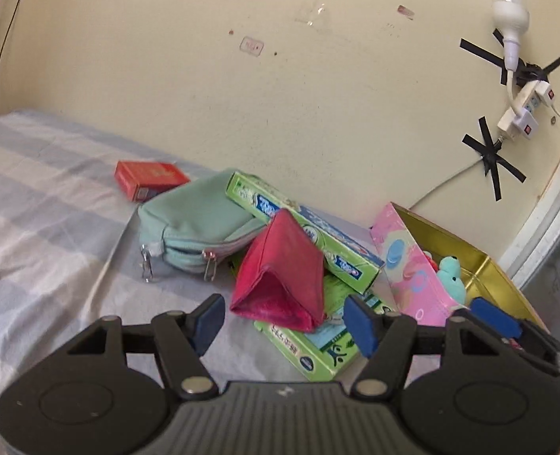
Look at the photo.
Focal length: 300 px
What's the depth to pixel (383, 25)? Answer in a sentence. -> Measured from the camera, pixel (383, 25) is 37.2 centimeters away.
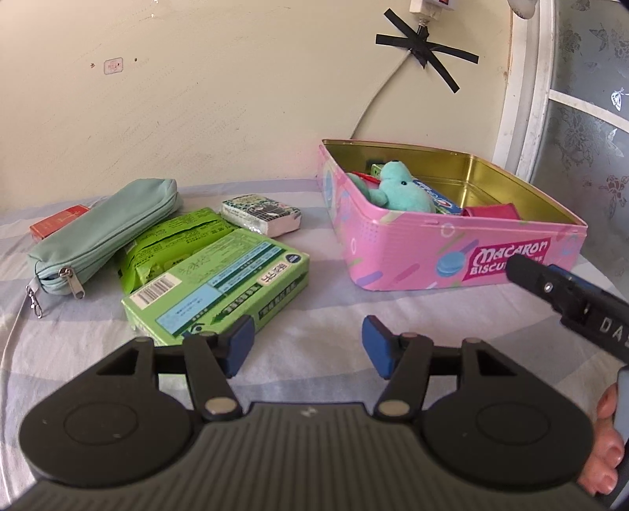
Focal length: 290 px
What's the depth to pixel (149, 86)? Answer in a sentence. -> Measured from the camera, pixel (149, 86) is 34.3 centimeters away.
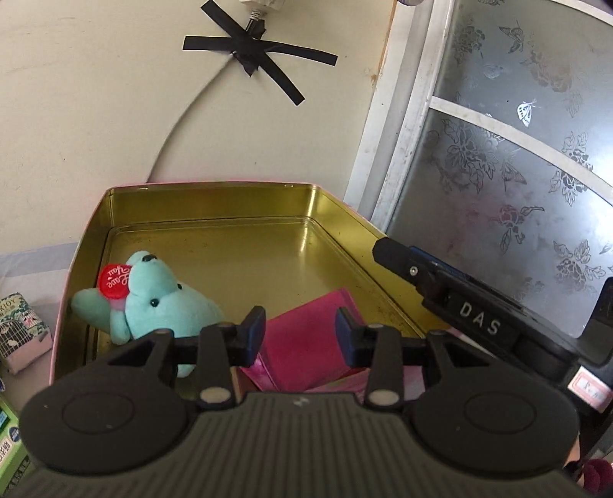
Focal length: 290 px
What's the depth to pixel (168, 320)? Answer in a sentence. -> Measured from the camera, pixel (168, 320) is 16.9 centimeters away.
